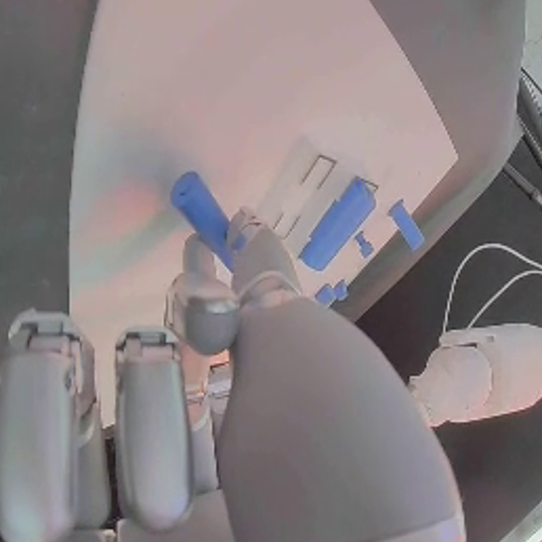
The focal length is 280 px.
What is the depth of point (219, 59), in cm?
8.8
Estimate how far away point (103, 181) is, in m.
0.098
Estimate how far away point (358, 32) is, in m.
0.105
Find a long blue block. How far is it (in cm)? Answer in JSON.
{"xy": [337, 223], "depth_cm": 18.5}
